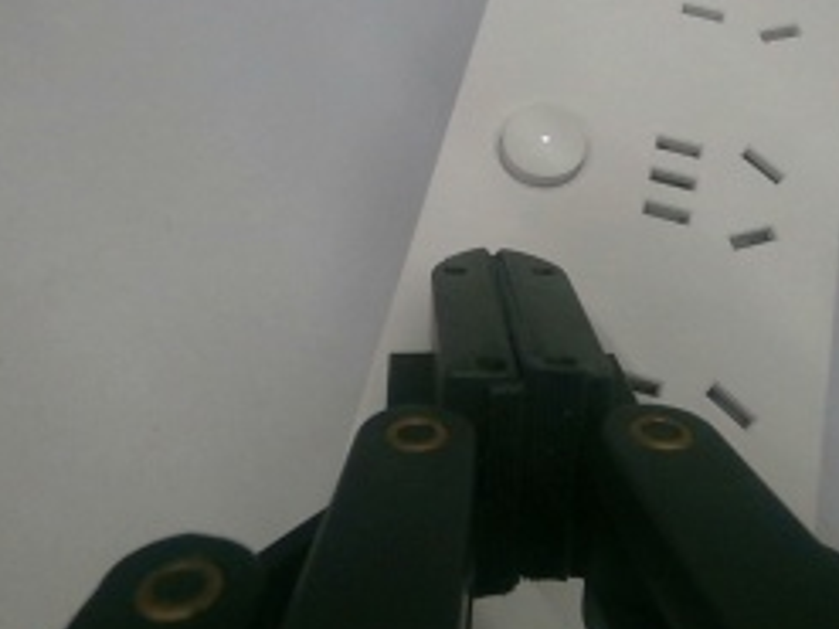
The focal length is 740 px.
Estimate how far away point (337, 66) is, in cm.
16.9
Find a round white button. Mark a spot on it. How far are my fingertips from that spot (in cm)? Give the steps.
Where the fingertips would meet: at (468, 311), depth ~ 11.2 cm
Round white button: at (545, 130), depth ~ 12.5 cm
Ahead = object depth - fingertip depth = 12.5 - 11.2 = 1.3 cm
Right of the fingertips ~ 1.4 cm
Down from the fingertips ~ -3.0 cm
Straight-line distance = sqrt(ahead**2 + right**2 + down**2) = sqrt(1.3**2 + 1.4**2 + (-3.0)**2) = 3.6 cm
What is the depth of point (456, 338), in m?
0.078
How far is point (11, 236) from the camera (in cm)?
15.2
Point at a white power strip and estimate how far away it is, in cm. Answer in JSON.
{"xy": [643, 161], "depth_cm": 12.4}
